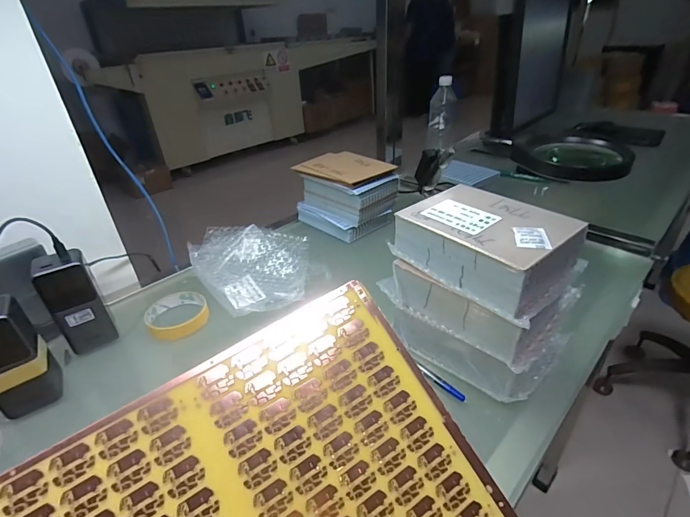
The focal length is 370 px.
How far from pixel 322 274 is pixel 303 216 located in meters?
0.21

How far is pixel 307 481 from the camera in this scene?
19.9cm

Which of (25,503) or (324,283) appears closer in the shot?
(25,503)

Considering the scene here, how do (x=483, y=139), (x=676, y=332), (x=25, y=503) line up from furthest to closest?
1. (x=676, y=332)
2. (x=483, y=139)
3. (x=25, y=503)

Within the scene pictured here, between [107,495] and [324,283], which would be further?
[324,283]

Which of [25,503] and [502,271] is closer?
[25,503]

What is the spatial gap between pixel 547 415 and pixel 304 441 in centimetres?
30.9

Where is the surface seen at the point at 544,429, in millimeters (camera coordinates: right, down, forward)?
(203, 175, 381)

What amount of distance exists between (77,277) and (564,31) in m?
1.27

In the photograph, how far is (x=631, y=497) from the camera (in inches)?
39.96

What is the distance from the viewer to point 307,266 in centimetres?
61.5

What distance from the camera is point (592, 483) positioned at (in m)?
1.05

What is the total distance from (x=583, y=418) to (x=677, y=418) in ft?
0.98

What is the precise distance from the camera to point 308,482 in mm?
199

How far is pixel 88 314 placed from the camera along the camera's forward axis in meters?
0.47

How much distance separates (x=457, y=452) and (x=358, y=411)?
2.42 inches

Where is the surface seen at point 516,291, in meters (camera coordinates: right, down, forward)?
(0.150, 0.029, 0.327)

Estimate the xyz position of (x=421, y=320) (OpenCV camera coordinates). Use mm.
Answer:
(89, 73, 436)

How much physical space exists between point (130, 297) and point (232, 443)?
0.45 meters

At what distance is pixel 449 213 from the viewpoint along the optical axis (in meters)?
0.41

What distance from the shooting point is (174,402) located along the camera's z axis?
204 millimetres

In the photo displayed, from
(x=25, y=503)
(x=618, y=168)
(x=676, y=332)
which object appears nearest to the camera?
(x=25, y=503)

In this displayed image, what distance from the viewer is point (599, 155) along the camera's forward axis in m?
0.55
